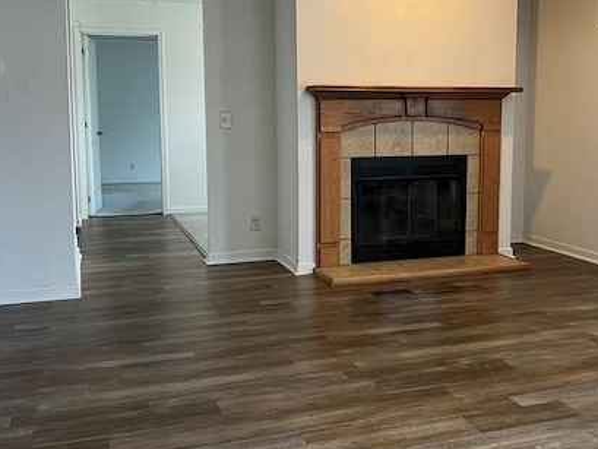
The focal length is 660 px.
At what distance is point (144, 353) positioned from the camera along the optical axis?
358cm

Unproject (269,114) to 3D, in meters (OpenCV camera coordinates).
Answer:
(-0.25, -0.95, 5.67)

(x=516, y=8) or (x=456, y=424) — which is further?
(x=516, y=8)

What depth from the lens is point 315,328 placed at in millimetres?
3908

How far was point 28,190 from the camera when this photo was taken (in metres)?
4.50

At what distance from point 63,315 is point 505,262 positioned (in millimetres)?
3313

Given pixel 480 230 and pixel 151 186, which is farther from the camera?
pixel 151 186

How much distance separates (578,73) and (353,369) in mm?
3695

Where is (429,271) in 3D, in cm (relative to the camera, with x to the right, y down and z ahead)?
(101, 36, 504)

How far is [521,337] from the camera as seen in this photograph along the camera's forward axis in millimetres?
3671

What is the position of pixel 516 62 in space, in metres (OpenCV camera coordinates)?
(2.06, -1.54, 6.00)

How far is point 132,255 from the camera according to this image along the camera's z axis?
6.06 m

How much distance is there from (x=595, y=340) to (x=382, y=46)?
2779 millimetres

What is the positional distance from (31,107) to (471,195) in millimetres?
3439

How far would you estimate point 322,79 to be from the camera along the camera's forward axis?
5062mm

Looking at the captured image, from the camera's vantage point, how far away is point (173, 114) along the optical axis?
820 centimetres

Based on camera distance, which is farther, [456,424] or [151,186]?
[151,186]

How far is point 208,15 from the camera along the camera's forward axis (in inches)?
213

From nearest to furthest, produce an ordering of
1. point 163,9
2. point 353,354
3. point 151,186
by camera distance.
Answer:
point 353,354 → point 163,9 → point 151,186

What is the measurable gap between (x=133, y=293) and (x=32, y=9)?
2018 mm

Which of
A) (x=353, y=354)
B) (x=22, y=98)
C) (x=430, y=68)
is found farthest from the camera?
(x=430, y=68)

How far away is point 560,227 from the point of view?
5.87 metres

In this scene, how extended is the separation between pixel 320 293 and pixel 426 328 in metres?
1.00
